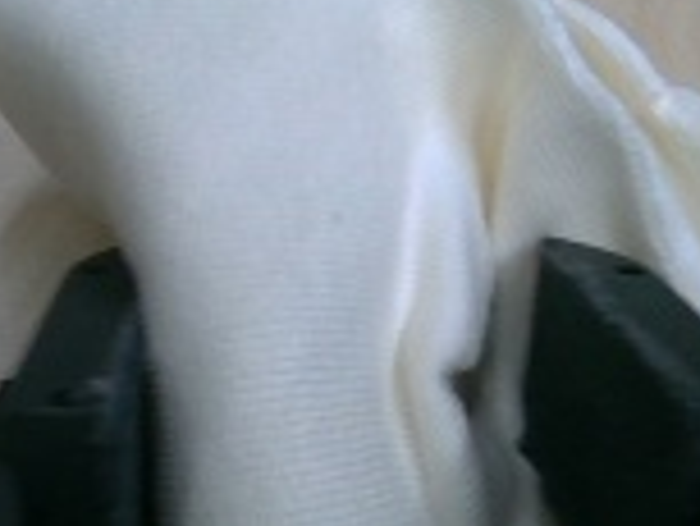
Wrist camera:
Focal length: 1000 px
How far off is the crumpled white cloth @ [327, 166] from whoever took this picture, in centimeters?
Approx. 9.1 cm.

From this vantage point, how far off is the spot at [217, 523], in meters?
Approx. 0.079 m.

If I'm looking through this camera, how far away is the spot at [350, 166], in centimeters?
Approx. 9.2 cm.

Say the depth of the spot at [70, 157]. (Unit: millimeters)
Approx. 91 mm.

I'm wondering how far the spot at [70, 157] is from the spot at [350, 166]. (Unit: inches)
Approx. 1.0 in.

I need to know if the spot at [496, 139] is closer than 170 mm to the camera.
Yes.

